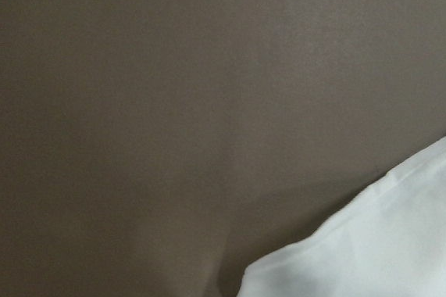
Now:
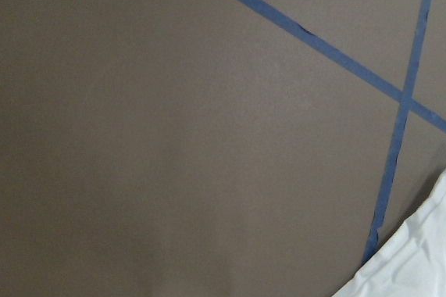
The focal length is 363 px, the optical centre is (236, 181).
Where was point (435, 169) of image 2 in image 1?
out of view
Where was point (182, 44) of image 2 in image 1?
out of view
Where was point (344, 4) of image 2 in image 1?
out of view
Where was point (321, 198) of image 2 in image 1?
[426, 42]
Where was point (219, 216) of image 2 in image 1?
[322, 30]
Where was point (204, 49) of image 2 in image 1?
out of view
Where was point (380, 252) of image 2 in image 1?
out of view
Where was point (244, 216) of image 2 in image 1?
[347, 38]
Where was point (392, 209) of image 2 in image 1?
out of view
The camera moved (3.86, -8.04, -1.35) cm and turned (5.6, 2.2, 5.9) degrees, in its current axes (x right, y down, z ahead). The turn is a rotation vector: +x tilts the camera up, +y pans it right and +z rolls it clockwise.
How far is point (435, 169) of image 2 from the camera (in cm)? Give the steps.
In image 1: out of view, so can't triangulate
Depth ≈ 27.6 cm
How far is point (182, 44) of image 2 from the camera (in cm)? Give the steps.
In image 1: out of view, so can't triangulate
Depth ≈ 20.4 cm
